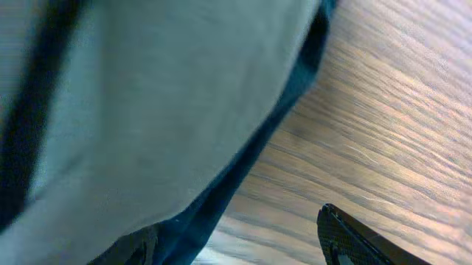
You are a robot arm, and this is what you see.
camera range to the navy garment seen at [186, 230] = 12 centimeters
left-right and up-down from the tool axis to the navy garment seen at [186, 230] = 3 centimeters to the left, then 3 centimeters down
